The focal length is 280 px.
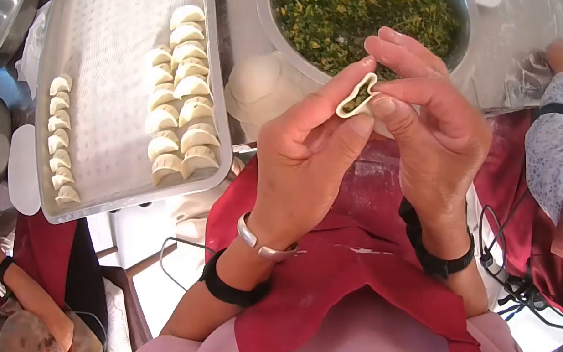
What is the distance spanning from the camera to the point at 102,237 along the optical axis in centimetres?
110.9

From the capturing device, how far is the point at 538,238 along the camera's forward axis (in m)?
0.291

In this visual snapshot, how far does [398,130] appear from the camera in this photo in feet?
0.561

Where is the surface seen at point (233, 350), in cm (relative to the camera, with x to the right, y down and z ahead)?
(-4.5, 14.5, 20.1)

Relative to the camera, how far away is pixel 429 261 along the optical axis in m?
0.235

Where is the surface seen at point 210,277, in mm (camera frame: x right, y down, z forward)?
(-66, 91, 237)

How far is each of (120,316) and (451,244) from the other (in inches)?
29.49

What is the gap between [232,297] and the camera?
0.239 meters

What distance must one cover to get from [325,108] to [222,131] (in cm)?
18.9

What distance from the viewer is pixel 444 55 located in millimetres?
303

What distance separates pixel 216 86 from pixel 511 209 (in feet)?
1.699

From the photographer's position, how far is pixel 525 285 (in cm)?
35.7

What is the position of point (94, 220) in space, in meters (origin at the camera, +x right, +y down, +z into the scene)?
(-0.913, 0.200, 1.123)

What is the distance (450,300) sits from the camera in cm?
20.4

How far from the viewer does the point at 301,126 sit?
17.8 cm
